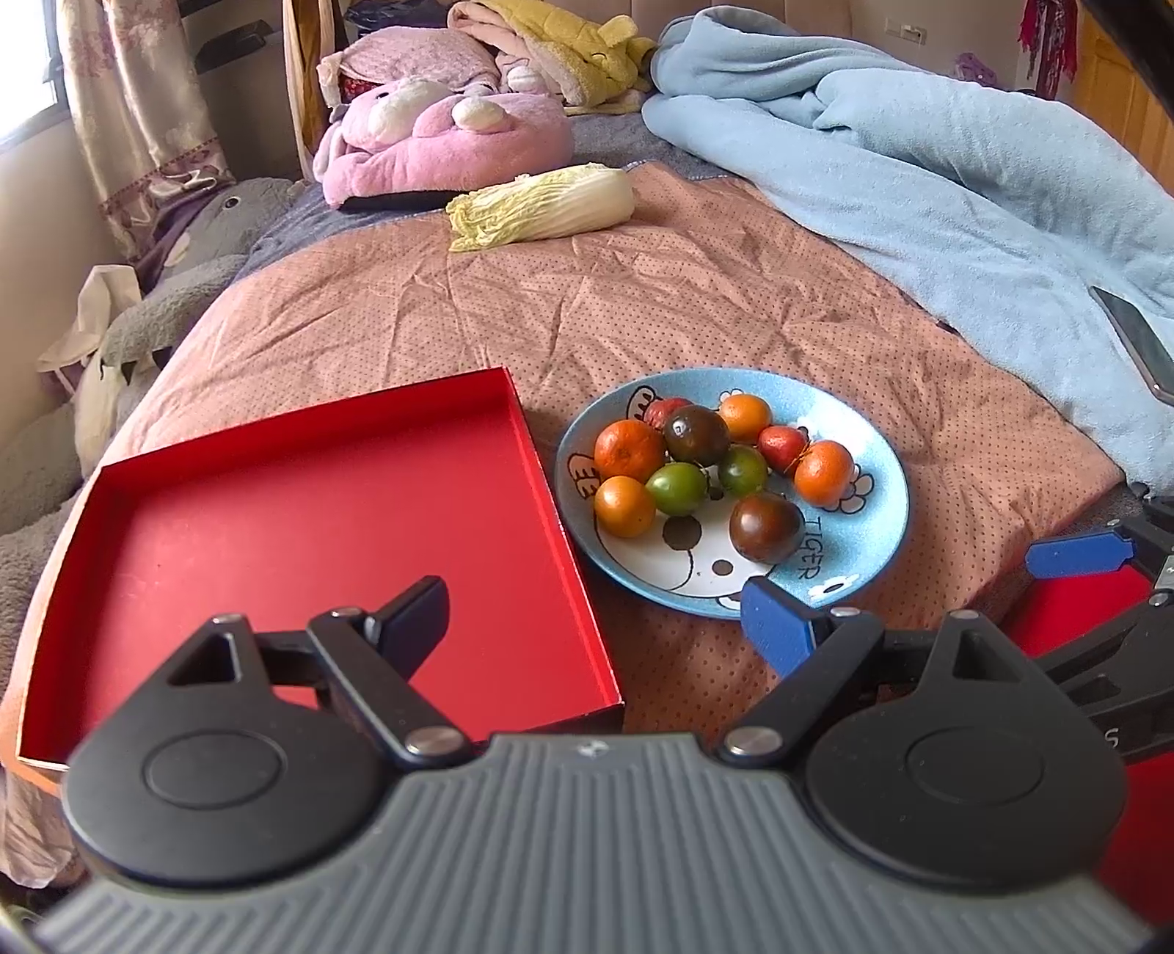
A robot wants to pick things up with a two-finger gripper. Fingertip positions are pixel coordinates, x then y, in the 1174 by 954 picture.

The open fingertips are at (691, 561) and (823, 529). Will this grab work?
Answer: Yes

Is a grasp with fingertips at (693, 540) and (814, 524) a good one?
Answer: Yes

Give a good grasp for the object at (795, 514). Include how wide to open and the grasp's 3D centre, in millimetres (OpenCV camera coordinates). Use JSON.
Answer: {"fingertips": [[690, 538], [828, 547]], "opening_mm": 78, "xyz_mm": [89, 49, 281]}

